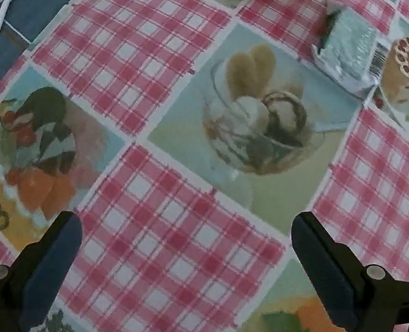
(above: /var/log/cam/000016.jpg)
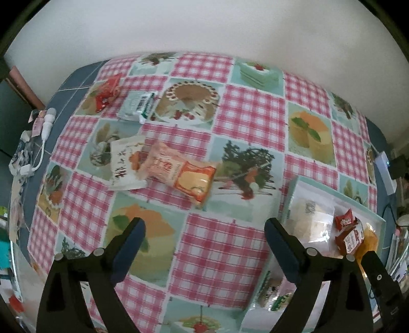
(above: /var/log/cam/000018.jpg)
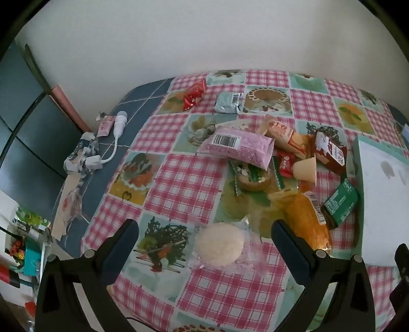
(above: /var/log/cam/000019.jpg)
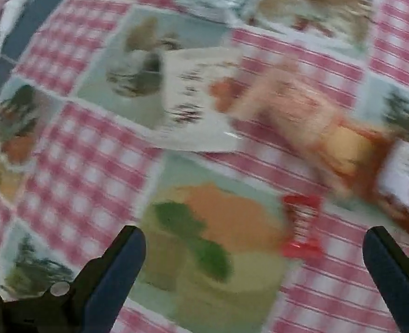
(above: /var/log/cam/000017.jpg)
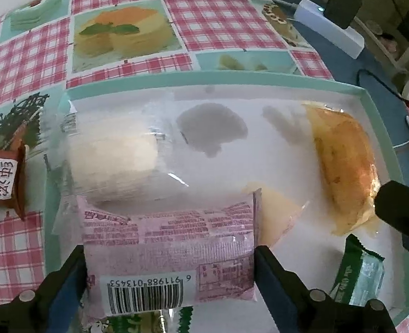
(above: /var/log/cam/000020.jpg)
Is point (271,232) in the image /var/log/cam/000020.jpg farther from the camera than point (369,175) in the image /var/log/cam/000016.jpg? no
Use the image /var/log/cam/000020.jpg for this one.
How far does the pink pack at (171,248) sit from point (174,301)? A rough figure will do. 24 millimetres
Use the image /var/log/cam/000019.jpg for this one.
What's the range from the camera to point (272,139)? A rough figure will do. 221 millimetres
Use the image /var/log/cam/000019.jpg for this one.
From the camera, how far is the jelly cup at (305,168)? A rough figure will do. 185 millimetres
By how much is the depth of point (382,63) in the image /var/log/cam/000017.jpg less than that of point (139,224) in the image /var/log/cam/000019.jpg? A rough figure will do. 45 millimetres
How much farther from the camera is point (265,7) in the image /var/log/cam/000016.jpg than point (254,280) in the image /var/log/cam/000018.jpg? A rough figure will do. 27 millimetres
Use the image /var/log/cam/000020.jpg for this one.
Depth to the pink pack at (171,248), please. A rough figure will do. 92 millimetres
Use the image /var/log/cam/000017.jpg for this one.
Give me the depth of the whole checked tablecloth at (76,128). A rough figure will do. 237 millimetres
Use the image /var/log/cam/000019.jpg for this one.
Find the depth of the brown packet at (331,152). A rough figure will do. 180 millimetres
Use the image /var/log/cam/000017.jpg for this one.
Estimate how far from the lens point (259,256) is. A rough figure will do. 181 millimetres
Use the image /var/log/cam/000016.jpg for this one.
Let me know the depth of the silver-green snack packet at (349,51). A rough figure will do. 166 millimetres
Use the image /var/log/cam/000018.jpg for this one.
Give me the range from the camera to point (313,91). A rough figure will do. 255 millimetres
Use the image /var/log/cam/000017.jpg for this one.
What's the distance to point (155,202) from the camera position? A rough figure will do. 205 millimetres
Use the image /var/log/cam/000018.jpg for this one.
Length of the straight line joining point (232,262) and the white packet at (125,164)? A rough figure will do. 200 millimetres
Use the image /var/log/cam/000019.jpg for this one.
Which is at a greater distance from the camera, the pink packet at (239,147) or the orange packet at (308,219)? the pink packet
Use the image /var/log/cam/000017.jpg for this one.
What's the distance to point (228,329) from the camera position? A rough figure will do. 172 millimetres
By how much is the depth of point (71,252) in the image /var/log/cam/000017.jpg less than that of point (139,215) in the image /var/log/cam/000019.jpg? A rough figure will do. 44 millimetres
